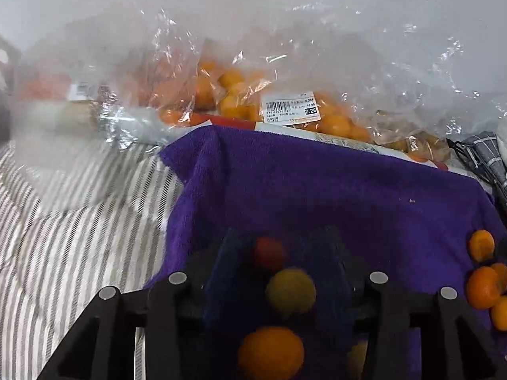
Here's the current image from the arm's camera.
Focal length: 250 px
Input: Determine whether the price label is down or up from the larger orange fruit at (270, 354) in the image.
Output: up
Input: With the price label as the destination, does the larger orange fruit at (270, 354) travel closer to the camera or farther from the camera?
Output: farther
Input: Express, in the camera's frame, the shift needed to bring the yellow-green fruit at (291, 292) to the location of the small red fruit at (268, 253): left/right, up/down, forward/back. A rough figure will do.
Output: 0.01 m left, 0.02 m up and 0.02 m forward
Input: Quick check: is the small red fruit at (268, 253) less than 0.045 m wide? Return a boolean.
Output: true
